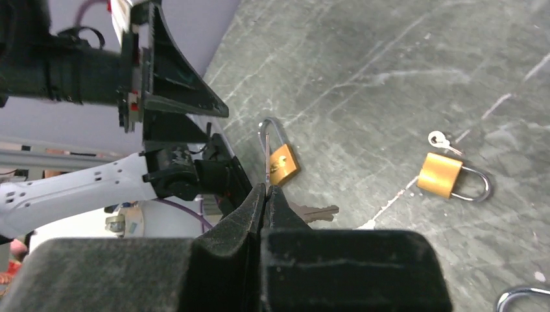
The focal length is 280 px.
relative to the small silver key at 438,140, is the small padlock at 283,162 left or right in the picture?
left
Holding the camera still, in which sideways direction must the brass padlock at 442,168 be moved to be centred in the image?
left
To end up at the small padlock at 283,162, does the brass padlock at 442,168 have to move farther from the camera or closer to it?
farther
